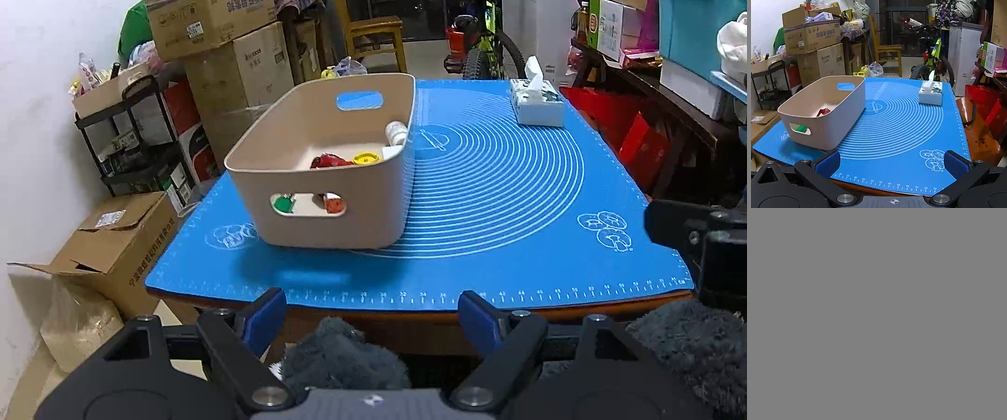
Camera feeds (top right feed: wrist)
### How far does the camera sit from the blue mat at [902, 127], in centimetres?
about 50.5 centimetres

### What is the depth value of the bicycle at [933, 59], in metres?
about 1.246 metres

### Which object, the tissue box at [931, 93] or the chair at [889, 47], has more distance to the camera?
the chair

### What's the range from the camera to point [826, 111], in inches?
about 21.6 inches

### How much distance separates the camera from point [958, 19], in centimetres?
about 180.1 centimetres

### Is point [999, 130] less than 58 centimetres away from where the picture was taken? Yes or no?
no

